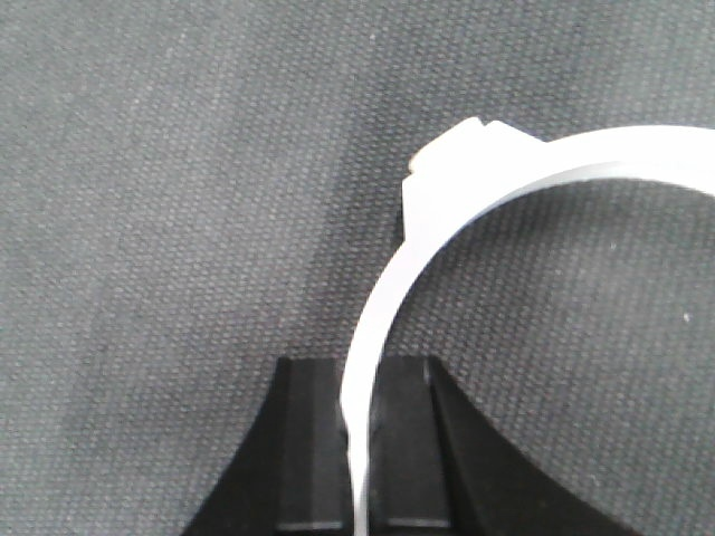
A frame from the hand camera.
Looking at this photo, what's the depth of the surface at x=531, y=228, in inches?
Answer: The depth of the surface at x=531, y=228 is 5 in.
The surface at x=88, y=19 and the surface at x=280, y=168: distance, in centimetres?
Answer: The 3D distance between the surface at x=88, y=19 and the surface at x=280, y=168 comes to 6 cm.
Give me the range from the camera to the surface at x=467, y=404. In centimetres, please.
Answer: The camera is separated from the surface at x=467, y=404 by 10 cm.
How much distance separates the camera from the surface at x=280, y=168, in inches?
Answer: The surface at x=280, y=168 has a depth from the camera of 5 in.
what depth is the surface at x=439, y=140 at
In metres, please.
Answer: Measured from the camera, the surface at x=439, y=140 is 0.13 m away.
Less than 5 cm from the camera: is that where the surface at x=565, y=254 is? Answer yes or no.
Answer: no
